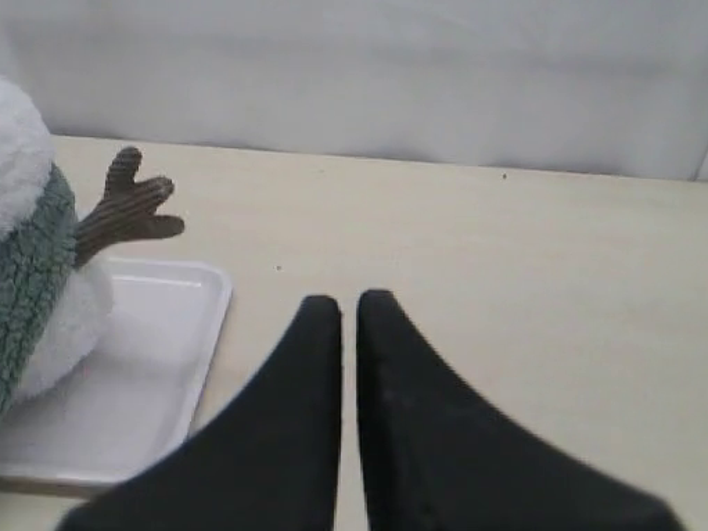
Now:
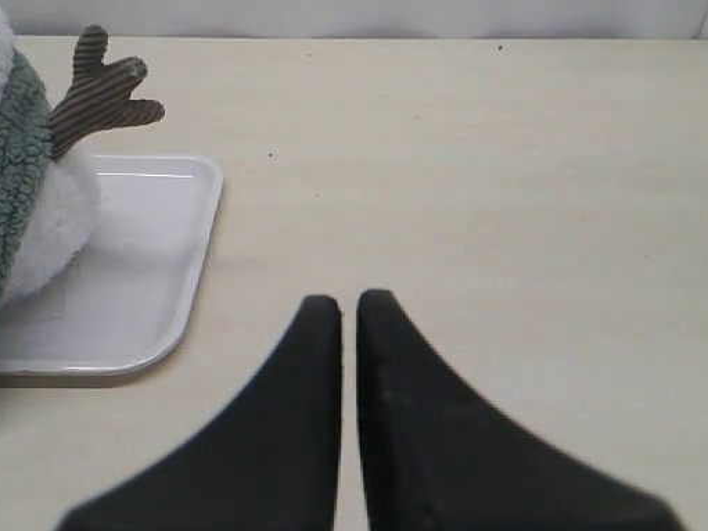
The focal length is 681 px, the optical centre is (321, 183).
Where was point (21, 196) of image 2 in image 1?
[41, 302]
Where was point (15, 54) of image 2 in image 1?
[53, 168]
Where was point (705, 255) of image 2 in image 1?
[701, 401]
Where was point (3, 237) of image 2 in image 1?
[20, 342]
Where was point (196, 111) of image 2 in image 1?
[209, 220]
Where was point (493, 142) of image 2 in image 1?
[495, 269]
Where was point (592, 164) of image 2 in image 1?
[590, 299]
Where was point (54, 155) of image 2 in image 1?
[76, 264]
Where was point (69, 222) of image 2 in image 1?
[82, 328]
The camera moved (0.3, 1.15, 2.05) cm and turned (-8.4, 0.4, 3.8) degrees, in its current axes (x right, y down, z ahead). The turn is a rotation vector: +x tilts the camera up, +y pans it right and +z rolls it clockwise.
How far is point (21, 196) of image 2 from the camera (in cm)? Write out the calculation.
Match in image 1: (41, 302)
Lens distortion: small
With the camera's turn undone = (41, 302) rotated by (8.4, -0.4, -3.8) degrees = (45, 219)
Parallax in x = 45 − 21 = 24 px
Pixels from centre = 45 − 321 = -276 px
Depth = (focal length × move right − pixels from centre × move ahead) ÷ parallax = (681 × 0.3 − (-276) × 2.05) ÷ 24 = (204.3 − (-565.8)) ÷ 24 = 770.1 ÷ 24 = 32.1 cm
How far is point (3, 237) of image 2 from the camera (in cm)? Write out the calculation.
Match in image 1: (20, 342)
Lens distortion: small
With the camera's turn undone = (20, 342) rotated by (8.4, -0.4, -3.8) degrees = (30, 259)
Parallax in x = 30 − 3 = 27 px
Pixels from centre = 30 − 321 = -291 px
Depth = (focal length × move right − pixels from centre × move ahead) ÷ parallax = (681 × 0.3 − (-291) × 2.05) ÷ 27 = (204.3 − (-596.55)) ÷ 27 = 800.85 ÷ 27 = 29.7 cm
